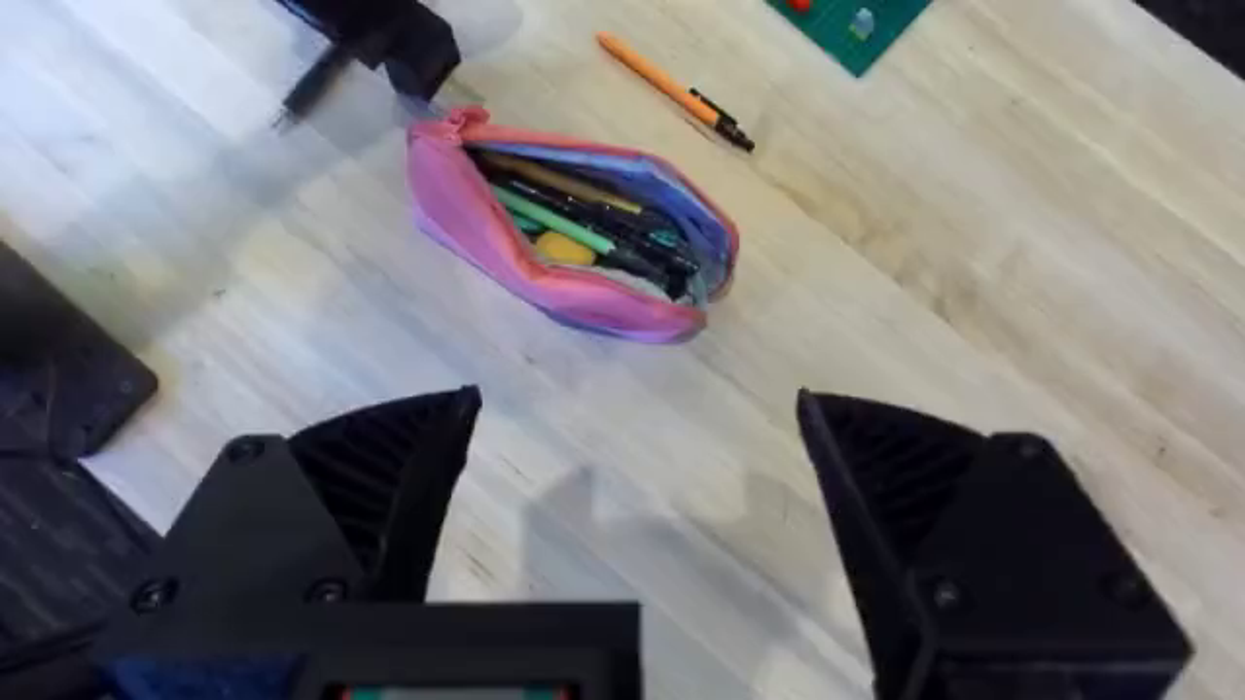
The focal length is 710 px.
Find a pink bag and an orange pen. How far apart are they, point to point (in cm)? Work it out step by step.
Pink bag: at (594, 300), depth ≈ 42.4 cm
Orange pen: at (689, 98), depth ≈ 52.4 cm
Gap across the image ≈ 16.8 cm
Depth gap = 52.4 − 42.4 = 10.0 cm
Distance = √(gap across the image² + depth gap²) = √(16.8² + 10.0²) = 19.6 cm
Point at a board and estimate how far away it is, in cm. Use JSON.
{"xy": [853, 28], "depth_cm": 54.5}
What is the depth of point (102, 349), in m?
0.47
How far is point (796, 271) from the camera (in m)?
0.51
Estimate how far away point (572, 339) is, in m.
0.50
